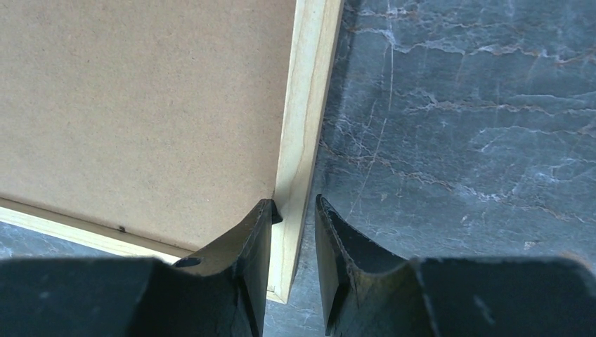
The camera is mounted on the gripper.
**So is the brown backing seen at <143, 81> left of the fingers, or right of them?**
left

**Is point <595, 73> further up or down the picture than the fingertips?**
up

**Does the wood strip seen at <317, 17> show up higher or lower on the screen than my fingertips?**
higher

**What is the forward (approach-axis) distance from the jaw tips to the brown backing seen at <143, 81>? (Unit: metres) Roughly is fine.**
0.04 m

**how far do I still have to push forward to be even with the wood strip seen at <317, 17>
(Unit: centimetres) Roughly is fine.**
4 cm

